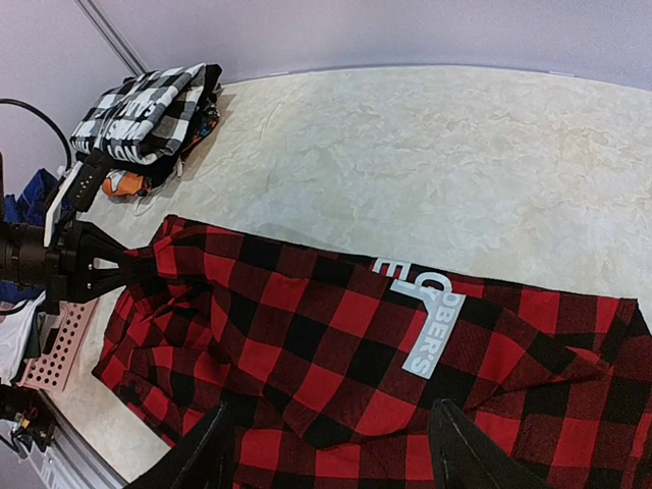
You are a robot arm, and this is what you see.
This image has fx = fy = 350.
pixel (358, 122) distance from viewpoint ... 47 centimetres
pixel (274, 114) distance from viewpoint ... 55 centimetres
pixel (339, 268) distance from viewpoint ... 34 centimetres
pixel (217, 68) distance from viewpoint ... 56 centimetres
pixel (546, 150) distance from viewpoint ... 35 centimetres
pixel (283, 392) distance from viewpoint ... 30 centimetres
